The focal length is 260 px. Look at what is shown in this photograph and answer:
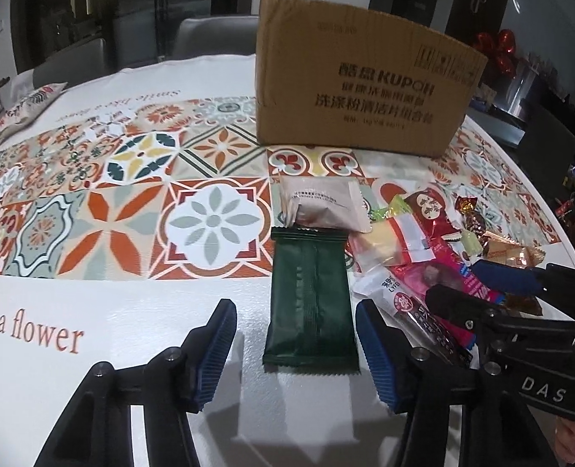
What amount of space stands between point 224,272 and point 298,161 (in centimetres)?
13.2

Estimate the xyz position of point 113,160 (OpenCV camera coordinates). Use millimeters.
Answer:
(-189, -79, 227)

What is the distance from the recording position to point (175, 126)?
270 millimetres

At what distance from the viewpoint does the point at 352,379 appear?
125mm

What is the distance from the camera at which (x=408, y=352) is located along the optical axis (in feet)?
0.248

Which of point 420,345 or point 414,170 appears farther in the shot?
point 414,170

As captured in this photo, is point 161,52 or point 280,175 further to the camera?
point 161,52

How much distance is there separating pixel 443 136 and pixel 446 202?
87mm

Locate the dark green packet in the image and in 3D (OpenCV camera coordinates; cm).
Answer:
(310, 302), at (1.3, 3.9, 14.4)

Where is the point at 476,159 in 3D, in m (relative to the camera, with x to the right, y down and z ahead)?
(0.288, -0.116, 0.309)

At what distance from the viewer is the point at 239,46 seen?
1.717 feet

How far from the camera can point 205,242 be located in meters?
0.174

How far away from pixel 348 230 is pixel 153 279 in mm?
137

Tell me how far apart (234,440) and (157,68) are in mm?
652

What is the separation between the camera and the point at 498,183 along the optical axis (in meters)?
0.276

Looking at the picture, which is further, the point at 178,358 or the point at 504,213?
the point at 504,213

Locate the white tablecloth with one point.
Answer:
(88, 289)

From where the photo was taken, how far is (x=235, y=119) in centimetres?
28.6

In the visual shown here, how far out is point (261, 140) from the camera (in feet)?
0.799
